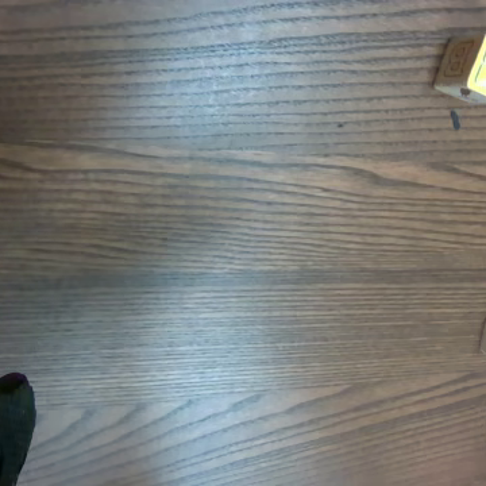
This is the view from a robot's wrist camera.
Prompt: Relative move from jaws to the yellow-faced block located at (483, 60)?
Response: 12.3 cm right / 5.8 cm up / 18.3 cm forward

